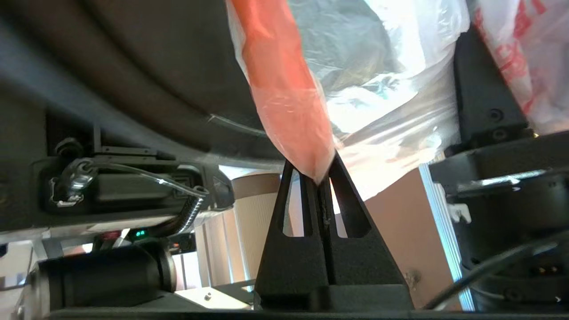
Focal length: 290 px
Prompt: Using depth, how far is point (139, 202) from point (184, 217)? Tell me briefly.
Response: Straight line: 6.3 cm.

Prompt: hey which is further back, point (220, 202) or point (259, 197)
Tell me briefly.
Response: The more distant is point (259, 197).

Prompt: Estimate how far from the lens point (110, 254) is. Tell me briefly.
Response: It's roughly 44.7 cm from the lens.

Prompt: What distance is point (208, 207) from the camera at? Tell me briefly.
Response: It's roughly 43.9 cm from the lens.

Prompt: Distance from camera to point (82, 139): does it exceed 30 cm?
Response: Yep.

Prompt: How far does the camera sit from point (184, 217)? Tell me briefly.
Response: About 40.8 cm.

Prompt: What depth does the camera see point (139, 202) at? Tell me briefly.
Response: It's 38.0 cm away.

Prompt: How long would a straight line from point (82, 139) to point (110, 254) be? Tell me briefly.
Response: Somewhere around 18.3 cm.

